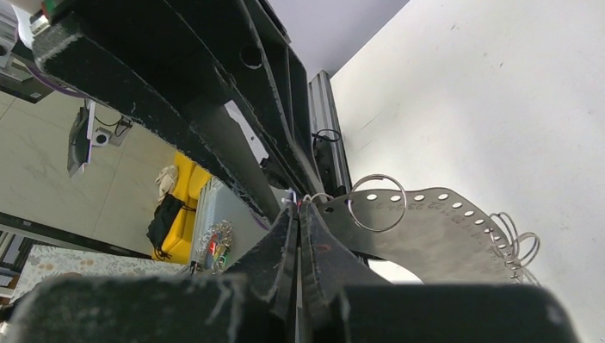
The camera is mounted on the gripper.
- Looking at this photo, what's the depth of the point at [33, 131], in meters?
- The point at [33, 131] sits about 2.523 m away.
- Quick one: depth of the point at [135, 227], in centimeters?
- It's 270.5 cm away.
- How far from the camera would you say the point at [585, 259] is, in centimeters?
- Roughly 31.7 cm from the viewpoint.
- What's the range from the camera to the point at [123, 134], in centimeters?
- That's 93.3 cm.
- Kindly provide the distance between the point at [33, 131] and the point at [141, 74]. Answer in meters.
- Somewhere around 2.993 m.
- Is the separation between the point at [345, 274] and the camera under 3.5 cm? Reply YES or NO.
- NO
